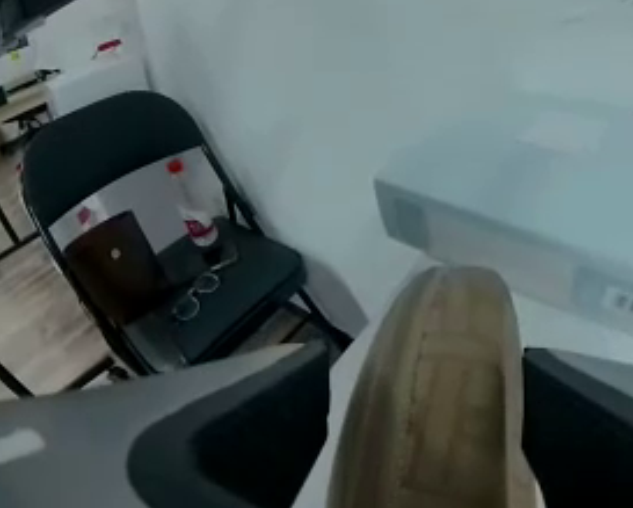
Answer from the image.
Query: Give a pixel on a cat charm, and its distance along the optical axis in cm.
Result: I can't tell, because I don't see any cat charm.
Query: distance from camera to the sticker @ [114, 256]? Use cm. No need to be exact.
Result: Roughly 79 cm.
